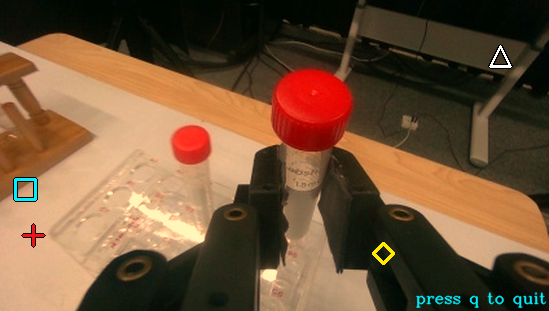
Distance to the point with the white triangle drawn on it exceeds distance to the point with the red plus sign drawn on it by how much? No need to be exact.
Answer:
Roughly 103 centimeters.
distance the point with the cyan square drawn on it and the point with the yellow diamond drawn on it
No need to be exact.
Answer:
Somewhere around 33 centimeters.
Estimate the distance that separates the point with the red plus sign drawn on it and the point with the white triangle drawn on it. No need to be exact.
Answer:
The distance is about 168 centimeters.
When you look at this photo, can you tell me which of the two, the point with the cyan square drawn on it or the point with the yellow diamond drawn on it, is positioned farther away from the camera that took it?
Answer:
The point with the cyan square drawn on it is deeper.
